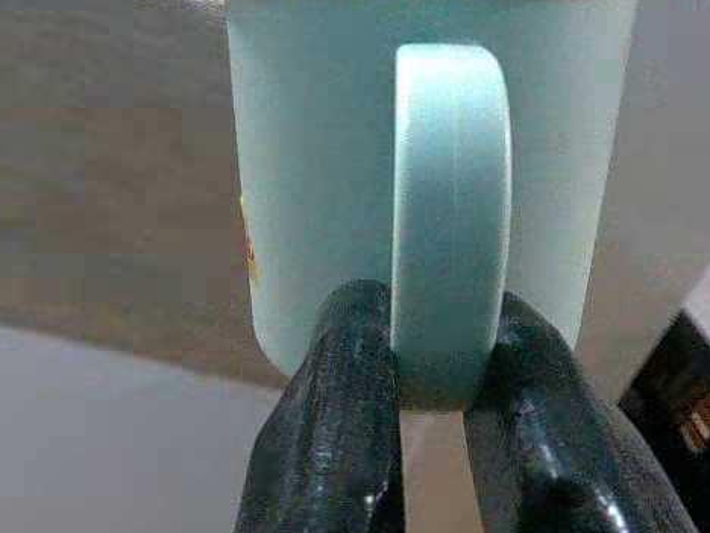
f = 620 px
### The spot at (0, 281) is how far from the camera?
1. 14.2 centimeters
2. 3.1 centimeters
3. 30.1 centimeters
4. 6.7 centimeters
3

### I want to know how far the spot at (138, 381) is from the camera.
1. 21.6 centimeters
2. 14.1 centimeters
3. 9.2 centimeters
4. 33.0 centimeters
4

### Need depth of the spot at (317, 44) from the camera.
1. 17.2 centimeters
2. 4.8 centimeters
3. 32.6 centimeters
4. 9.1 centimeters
4

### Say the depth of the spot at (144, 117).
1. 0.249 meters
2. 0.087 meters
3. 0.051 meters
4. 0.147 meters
1

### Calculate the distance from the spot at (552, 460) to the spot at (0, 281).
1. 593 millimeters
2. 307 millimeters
2

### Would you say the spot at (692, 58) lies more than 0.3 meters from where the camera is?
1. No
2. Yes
1

